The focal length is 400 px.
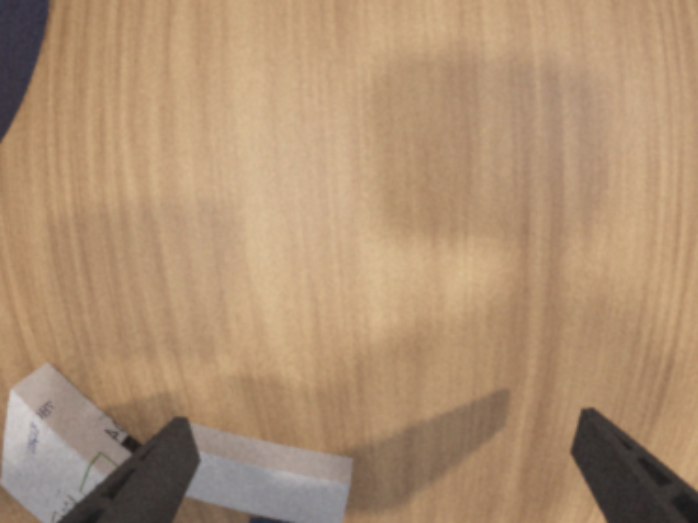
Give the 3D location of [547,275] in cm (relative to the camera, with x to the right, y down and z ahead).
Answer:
(5.6, 0.3, 10.3)

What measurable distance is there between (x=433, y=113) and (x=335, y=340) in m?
0.067

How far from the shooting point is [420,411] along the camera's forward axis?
0.377 ft

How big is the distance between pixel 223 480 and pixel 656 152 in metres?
0.170

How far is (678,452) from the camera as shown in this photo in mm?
113

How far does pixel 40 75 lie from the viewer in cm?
10.1

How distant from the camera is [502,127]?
9.6 cm

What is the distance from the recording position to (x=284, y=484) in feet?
0.362

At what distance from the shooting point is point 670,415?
4.30 inches

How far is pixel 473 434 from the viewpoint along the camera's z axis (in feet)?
0.379

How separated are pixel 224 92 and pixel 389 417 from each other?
10.6cm

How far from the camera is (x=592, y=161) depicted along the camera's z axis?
9.5 cm

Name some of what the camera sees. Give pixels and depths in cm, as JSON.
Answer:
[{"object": "block", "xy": [271, 479], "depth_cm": 11.0}, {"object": "box", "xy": [56, 445], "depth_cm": 10.3}]

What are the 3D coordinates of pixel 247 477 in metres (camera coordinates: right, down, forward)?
(-0.033, 0.066, 0.111)
